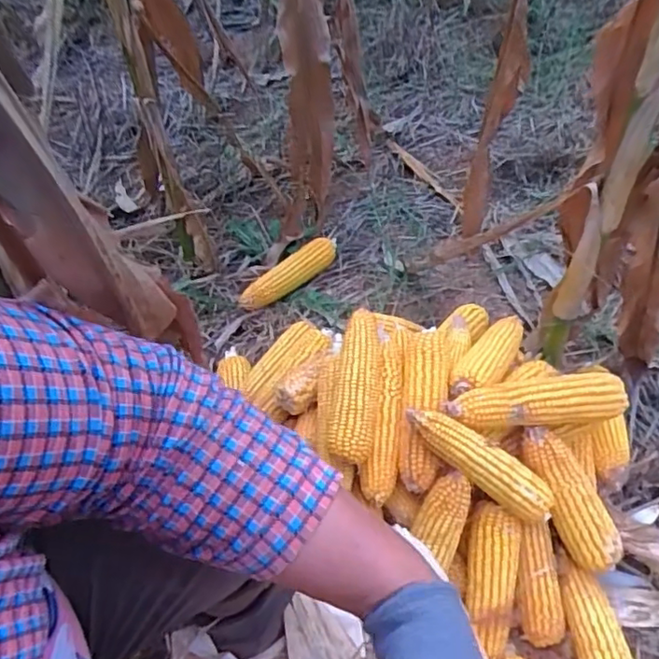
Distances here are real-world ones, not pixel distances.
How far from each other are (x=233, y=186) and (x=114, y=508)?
3.425 ft

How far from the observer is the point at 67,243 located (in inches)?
12.93

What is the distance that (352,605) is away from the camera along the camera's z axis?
0.339 m

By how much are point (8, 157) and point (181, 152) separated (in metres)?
1.233

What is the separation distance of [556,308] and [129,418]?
0.653 m

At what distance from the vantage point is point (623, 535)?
74.9 centimetres

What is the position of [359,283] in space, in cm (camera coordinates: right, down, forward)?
(5.8, -8.9, 112.7)

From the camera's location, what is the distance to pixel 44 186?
29.8cm

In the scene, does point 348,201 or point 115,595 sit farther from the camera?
point 348,201

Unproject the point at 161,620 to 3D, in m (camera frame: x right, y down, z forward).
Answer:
(-0.130, 0.225, 0.454)

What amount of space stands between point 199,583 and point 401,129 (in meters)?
1.229

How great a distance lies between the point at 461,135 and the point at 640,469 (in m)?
0.891

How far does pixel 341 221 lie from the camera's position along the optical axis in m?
1.264

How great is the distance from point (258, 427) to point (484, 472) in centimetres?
40.6

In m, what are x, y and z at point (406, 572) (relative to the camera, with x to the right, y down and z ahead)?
(0.043, 0.135, 0.327)

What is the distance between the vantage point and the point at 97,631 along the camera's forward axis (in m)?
0.437

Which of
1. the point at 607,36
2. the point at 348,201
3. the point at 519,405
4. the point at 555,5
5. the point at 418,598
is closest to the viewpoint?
the point at 418,598

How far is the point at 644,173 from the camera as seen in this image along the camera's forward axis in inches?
26.74

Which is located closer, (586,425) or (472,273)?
(586,425)

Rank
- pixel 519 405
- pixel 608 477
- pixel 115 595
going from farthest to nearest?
1. pixel 608 477
2. pixel 519 405
3. pixel 115 595

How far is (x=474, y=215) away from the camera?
0.870 m

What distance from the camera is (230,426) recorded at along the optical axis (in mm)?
355
